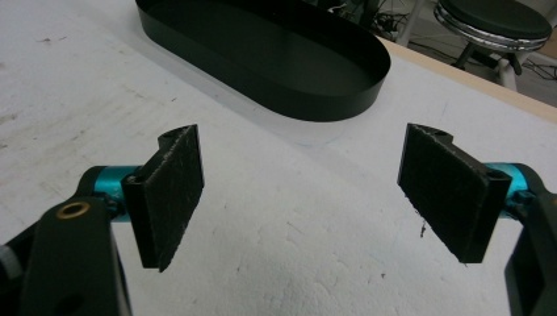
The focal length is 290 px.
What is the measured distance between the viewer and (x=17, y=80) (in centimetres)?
24.4

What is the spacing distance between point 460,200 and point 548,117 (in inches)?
13.05

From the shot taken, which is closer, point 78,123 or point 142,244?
point 142,244

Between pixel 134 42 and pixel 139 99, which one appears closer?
pixel 139 99

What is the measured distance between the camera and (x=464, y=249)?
79 millimetres

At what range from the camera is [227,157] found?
215 millimetres

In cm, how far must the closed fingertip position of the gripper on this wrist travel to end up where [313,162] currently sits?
11.1

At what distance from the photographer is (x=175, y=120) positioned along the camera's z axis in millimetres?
234

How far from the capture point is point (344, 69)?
31.1cm

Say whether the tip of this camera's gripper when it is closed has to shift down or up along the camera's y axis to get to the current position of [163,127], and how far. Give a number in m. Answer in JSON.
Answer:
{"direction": "up", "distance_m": 0.031}

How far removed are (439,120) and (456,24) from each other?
731 mm

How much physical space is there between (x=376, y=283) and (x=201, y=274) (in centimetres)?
10.1

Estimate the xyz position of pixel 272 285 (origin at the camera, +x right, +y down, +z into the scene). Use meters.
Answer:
(-0.003, 0.071, 0.160)

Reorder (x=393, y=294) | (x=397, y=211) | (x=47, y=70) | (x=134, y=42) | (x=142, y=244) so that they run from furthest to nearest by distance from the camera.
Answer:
(x=134, y=42) > (x=47, y=70) > (x=397, y=211) > (x=393, y=294) > (x=142, y=244)

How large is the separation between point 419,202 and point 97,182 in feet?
0.339

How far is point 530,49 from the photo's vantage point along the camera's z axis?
0.765 metres

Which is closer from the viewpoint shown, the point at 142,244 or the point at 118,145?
the point at 142,244

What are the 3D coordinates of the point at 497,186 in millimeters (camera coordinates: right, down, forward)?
(55, 7, 71)

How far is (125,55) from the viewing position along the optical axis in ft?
0.931

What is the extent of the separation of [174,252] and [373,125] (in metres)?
0.216

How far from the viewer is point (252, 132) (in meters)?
0.235

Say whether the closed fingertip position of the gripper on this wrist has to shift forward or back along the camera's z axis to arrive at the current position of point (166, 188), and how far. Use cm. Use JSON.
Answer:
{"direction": "back", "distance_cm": 3.1}

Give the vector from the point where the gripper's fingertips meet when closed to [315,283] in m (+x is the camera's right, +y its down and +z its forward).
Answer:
(0.013, 0.065, 0.051)

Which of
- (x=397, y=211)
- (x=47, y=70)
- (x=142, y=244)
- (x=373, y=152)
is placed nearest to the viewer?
(x=142, y=244)

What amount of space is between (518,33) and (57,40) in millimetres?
994

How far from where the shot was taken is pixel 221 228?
7.02 inches

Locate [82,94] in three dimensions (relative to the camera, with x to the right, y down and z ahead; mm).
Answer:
(-167, -54, 241)
